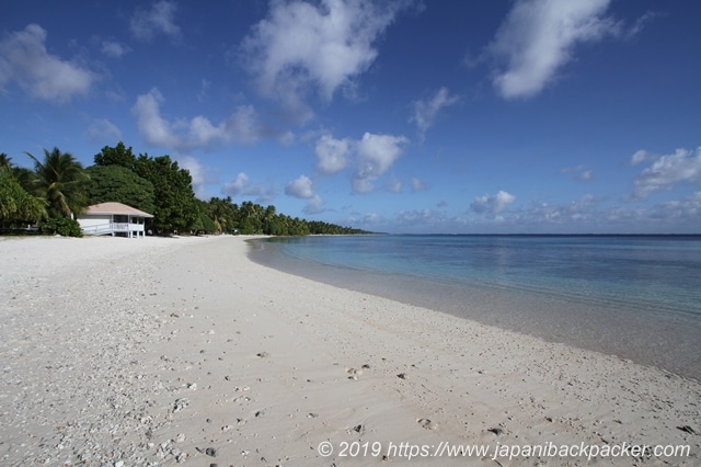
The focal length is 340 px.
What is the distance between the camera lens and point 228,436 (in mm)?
3043

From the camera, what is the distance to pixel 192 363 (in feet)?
15.2

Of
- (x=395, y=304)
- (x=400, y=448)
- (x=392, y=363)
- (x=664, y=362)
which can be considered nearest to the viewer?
(x=400, y=448)

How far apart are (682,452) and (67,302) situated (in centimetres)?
1064

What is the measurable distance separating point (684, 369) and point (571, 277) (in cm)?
1427

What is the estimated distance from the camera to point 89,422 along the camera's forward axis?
10.2 ft

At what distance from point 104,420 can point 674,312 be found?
14.0m

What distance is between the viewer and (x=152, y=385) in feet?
12.8

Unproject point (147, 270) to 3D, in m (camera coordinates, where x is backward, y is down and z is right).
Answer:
(-14.30, 1.54, -8.53)

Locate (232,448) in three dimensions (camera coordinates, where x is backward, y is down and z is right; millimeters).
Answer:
(-2887, 1823, -997)

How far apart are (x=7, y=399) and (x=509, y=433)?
5.08 m

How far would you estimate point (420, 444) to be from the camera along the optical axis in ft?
10.5

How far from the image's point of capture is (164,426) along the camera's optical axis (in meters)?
3.11

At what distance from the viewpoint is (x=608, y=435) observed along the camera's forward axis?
3559 mm

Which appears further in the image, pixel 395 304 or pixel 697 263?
pixel 697 263

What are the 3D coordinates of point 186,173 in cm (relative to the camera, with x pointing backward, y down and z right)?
(-6331, -1109, -3042)

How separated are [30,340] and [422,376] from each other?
5872 mm

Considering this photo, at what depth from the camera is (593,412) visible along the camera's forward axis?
4.02m

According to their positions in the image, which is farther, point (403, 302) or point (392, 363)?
point (403, 302)

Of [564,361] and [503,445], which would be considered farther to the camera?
[564,361]

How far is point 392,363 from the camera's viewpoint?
17.0 feet

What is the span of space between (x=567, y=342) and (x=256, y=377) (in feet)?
21.5

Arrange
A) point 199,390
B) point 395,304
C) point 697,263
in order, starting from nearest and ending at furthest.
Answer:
point 199,390
point 395,304
point 697,263
